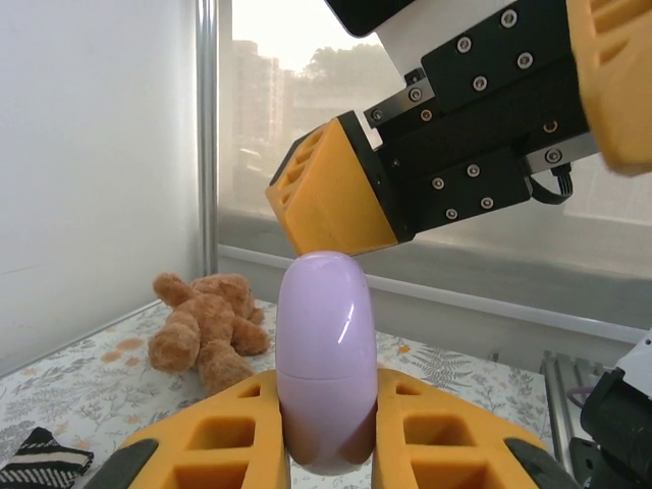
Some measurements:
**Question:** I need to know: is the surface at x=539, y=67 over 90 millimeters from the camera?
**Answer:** yep

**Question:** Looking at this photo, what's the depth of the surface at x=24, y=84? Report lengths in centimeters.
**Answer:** 57.0 centimeters

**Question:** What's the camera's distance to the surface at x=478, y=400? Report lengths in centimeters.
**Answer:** 57.2 centimeters

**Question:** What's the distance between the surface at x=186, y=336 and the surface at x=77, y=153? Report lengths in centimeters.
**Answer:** 39.0 centimeters

